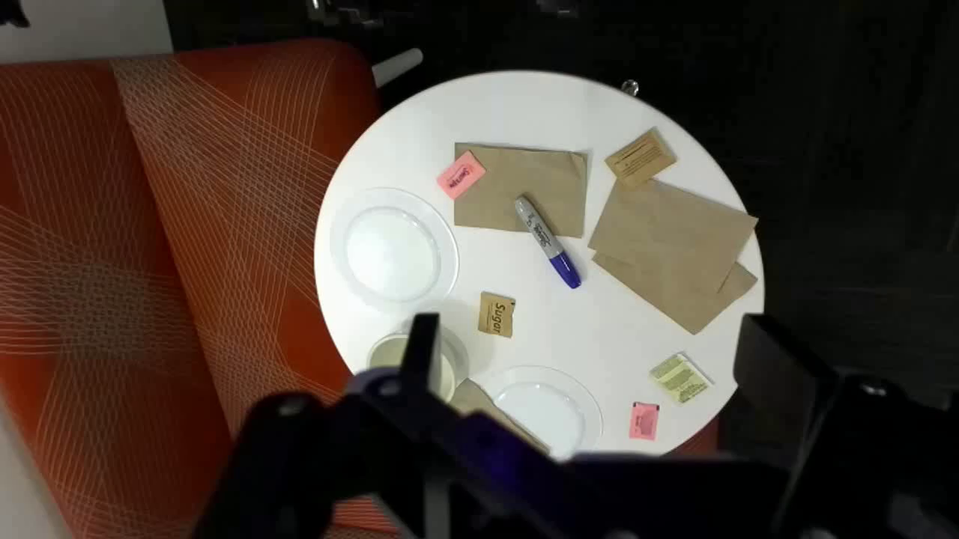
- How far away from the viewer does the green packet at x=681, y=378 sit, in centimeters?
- 74.2 cm.
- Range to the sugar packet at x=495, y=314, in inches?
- About 29.8 in from the camera.
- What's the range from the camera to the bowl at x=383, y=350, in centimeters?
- It's 79.3 cm away.
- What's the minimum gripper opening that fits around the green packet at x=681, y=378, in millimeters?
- Approximately 68 mm.
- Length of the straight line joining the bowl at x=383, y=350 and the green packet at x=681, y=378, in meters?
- Estimated: 0.415 m.
